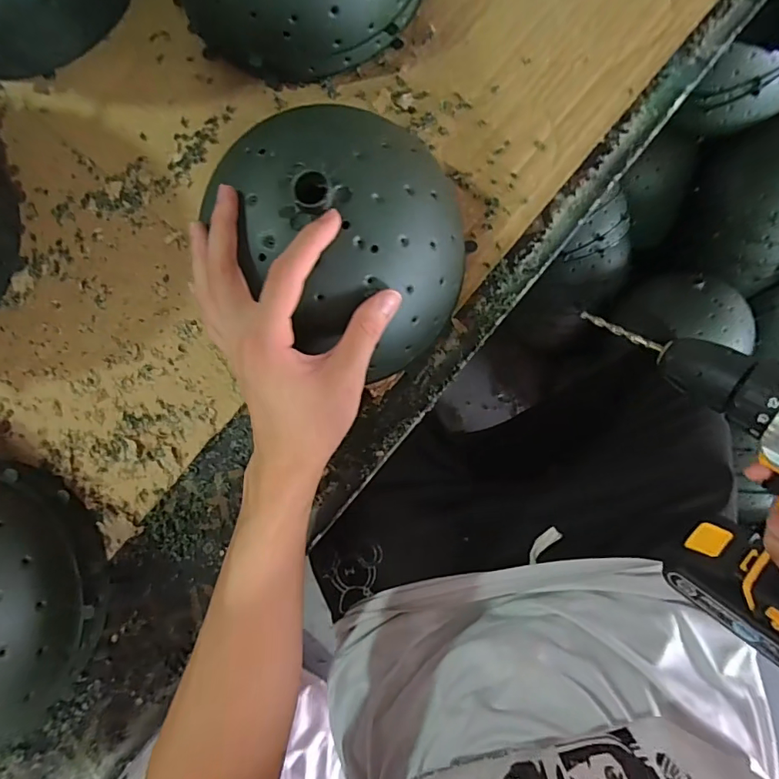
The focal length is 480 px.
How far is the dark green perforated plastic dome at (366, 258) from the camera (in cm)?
33.0
